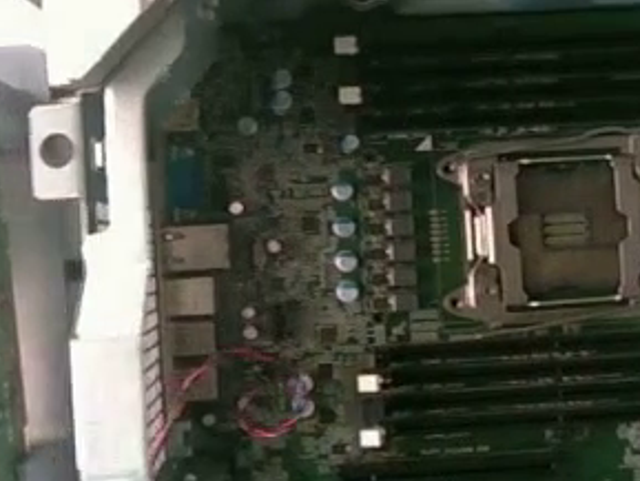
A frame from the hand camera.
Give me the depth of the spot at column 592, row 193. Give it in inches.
14.2

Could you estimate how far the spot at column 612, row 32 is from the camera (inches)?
14.1

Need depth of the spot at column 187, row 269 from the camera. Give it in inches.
13.0

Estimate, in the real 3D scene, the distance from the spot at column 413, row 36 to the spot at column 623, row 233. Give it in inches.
4.7

